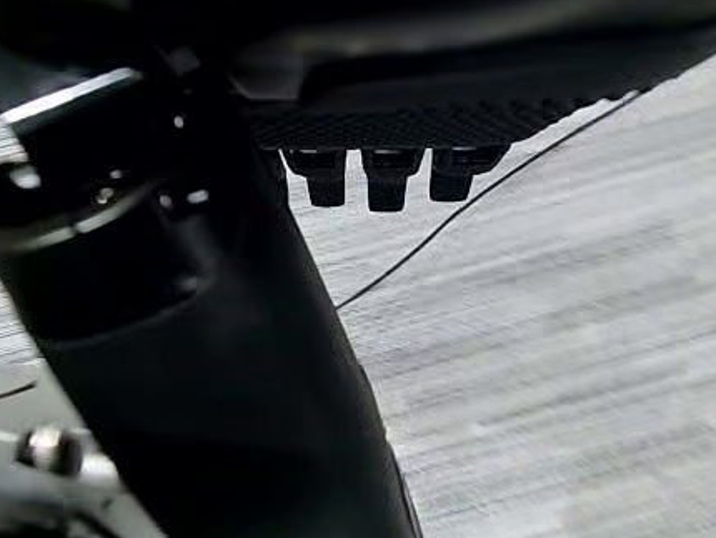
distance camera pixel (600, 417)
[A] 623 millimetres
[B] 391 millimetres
[A] 623 millimetres
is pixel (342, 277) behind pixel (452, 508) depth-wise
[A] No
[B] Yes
[B] Yes
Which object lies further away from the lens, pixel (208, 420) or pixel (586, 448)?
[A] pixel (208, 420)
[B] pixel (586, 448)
[B] pixel (586, 448)
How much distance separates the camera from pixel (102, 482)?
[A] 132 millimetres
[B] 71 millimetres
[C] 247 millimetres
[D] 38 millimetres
[B] 71 millimetres
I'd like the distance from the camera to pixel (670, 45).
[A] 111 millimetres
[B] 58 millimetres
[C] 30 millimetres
[B] 58 millimetres
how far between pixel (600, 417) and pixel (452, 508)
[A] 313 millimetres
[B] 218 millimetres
[B] 218 millimetres
